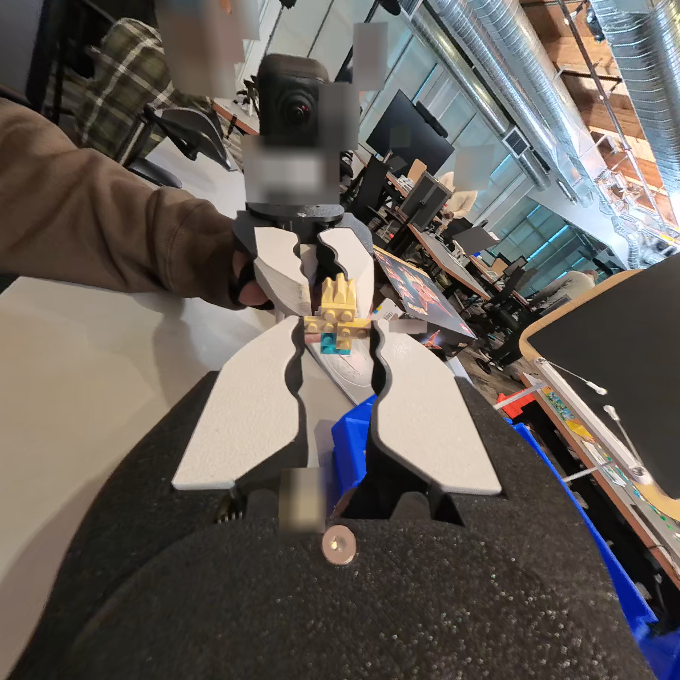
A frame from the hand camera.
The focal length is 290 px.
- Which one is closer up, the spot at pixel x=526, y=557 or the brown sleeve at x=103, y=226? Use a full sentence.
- Of the spot at pixel x=526, y=557 and the brown sleeve at x=103, y=226, the shallower in depth is the spot at pixel x=526, y=557.
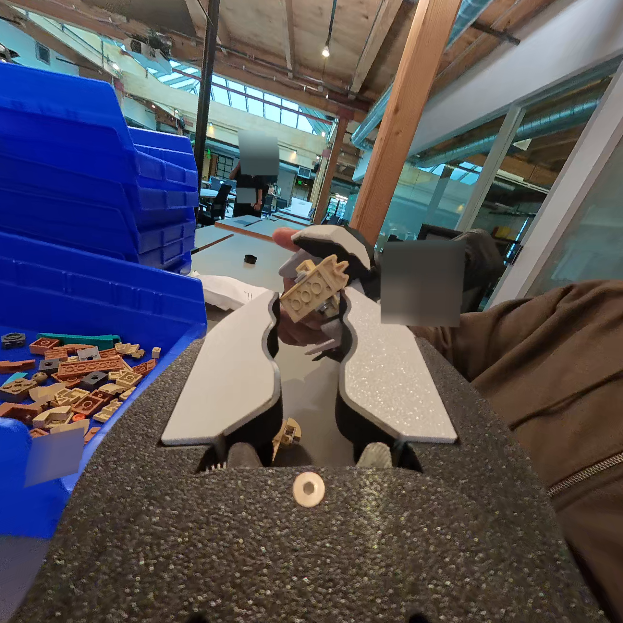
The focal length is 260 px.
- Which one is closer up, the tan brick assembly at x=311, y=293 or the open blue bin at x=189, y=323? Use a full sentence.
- Of the tan brick assembly at x=311, y=293 and the open blue bin at x=189, y=323, the shallower in depth is the tan brick assembly.
